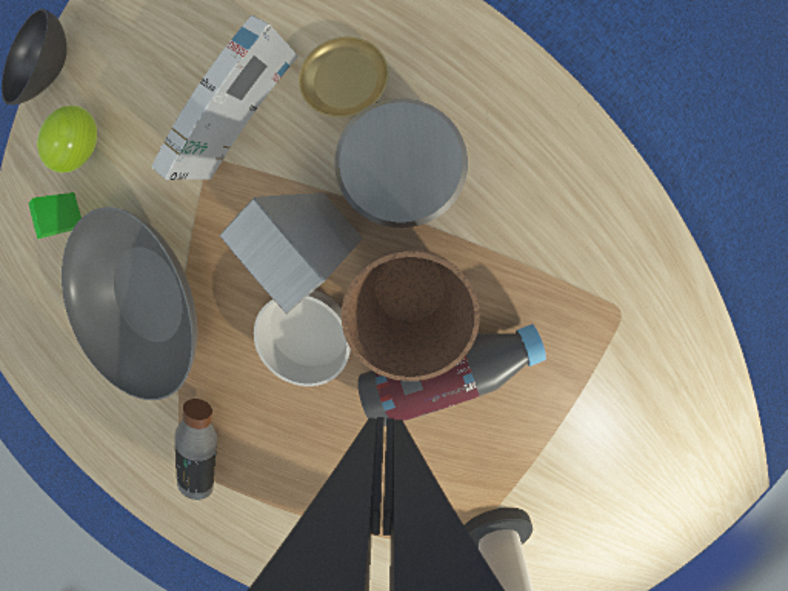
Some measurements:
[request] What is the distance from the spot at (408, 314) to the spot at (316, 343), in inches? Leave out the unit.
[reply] 3.2
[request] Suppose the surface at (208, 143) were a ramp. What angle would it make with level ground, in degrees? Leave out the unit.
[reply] 90
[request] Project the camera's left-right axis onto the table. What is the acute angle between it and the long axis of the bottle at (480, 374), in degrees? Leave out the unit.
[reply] 22
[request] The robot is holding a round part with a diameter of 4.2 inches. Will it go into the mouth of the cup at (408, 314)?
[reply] no
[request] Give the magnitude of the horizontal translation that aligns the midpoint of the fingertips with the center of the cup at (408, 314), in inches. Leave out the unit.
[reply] 0.4
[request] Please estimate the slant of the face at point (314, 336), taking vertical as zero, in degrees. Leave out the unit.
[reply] 90
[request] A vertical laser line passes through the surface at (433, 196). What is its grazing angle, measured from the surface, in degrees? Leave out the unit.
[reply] 90
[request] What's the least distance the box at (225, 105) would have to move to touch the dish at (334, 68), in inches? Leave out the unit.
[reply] 0.5
